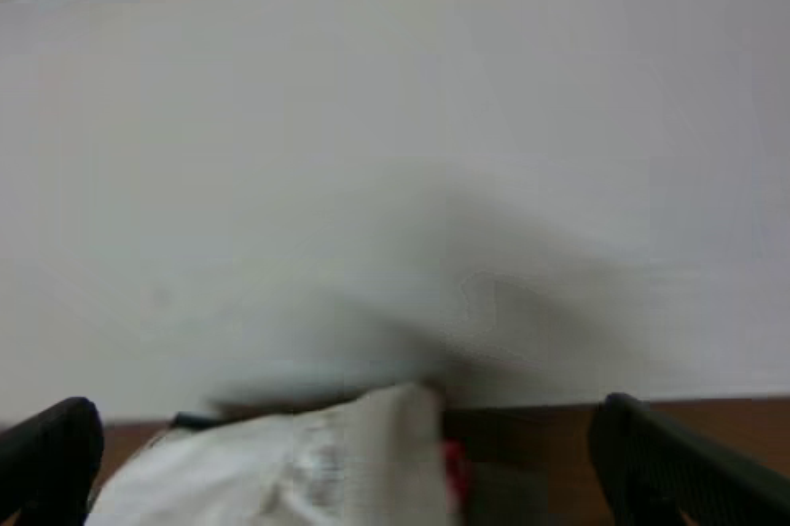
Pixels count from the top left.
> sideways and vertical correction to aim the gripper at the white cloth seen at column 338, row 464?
Left 0.5 cm; down 15.1 cm
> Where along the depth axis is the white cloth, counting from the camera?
26.9 cm
